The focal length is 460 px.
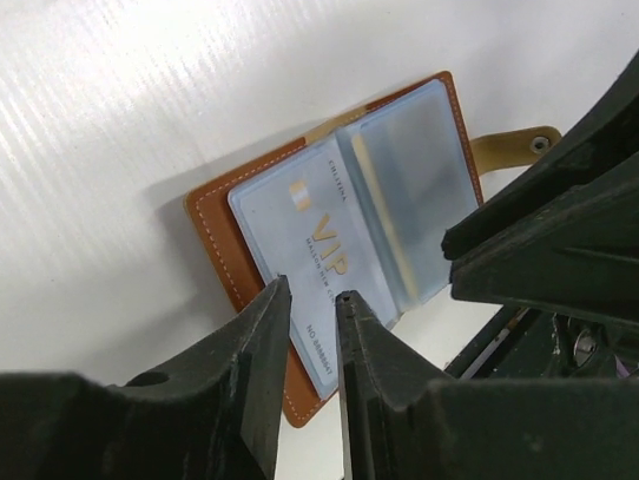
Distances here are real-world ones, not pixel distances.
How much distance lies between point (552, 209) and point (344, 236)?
0.084 metres

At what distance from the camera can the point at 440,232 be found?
0.765ft

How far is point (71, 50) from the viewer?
147 mm

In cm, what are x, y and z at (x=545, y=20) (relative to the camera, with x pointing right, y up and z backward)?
(14.2, 13.8, -28.5)

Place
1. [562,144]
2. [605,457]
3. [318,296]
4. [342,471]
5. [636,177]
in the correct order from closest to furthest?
[605,457] < [636,177] < [562,144] < [318,296] < [342,471]

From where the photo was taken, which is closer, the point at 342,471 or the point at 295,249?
the point at 295,249

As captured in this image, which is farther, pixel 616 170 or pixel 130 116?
pixel 130 116

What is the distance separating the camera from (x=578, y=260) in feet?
0.467

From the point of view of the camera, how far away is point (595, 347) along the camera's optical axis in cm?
34.7

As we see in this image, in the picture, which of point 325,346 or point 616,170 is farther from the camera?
point 325,346

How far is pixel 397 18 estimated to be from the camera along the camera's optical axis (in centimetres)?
21.9

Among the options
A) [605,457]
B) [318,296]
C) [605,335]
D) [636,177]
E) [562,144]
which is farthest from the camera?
[605,335]

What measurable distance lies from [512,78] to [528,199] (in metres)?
0.141

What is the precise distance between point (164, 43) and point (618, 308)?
0.178 meters

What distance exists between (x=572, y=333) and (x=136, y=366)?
0.300 m

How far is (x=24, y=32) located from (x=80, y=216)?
0.057 metres

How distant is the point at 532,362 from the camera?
314 mm

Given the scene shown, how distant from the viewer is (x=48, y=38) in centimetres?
14.4

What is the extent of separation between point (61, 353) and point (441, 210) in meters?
0.175

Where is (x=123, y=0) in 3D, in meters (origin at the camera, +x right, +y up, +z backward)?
(-0.065, 0.080, -0.154)

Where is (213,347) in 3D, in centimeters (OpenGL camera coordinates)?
(-2.1, -2.2, -9.3)

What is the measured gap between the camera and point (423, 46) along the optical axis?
23.0 cm

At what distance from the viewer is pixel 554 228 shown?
138 mm
